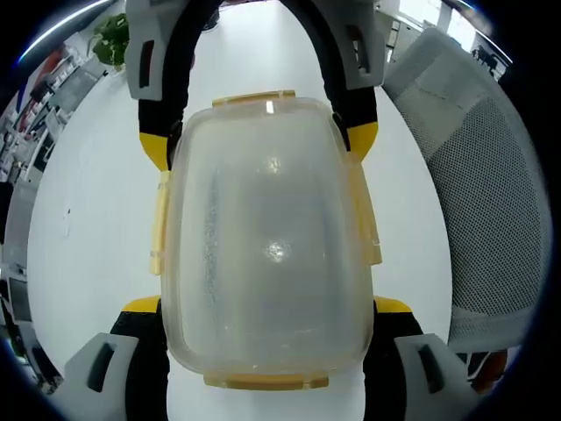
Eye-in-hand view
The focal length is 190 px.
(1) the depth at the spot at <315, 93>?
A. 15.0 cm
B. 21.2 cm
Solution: B. 21.2 cm
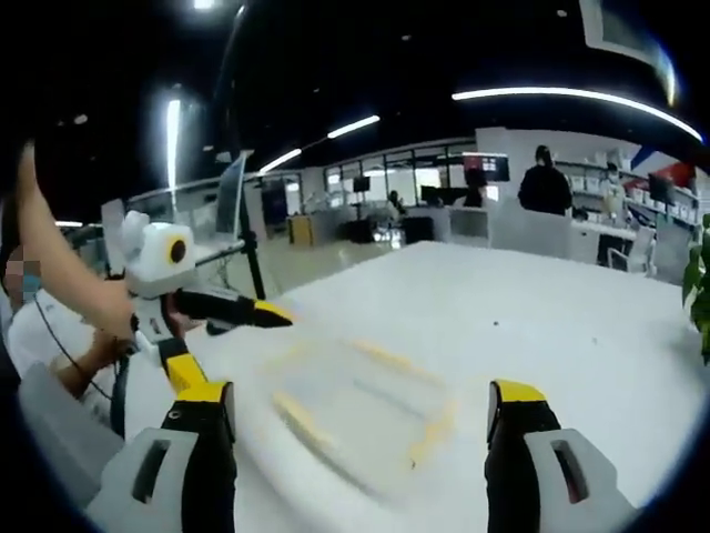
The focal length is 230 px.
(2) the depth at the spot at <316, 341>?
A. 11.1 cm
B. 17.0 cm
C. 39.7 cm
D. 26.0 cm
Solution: C. 39.7 cm
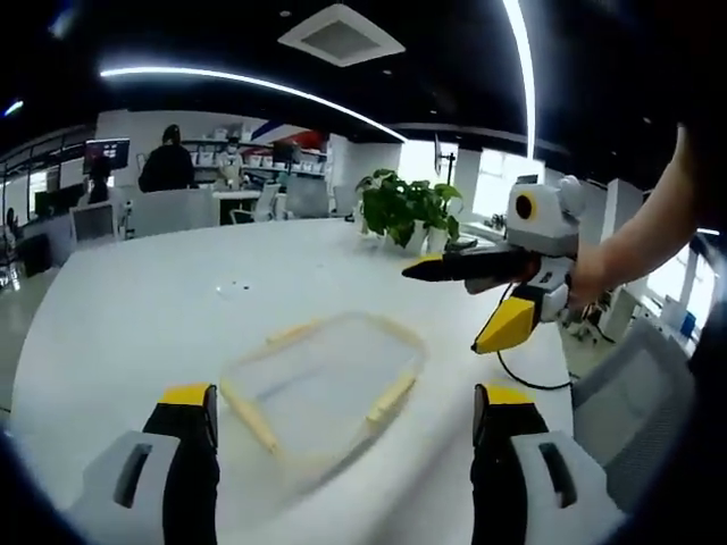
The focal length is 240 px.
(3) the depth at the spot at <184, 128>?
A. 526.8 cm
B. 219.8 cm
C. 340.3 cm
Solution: C. 340.3 cm
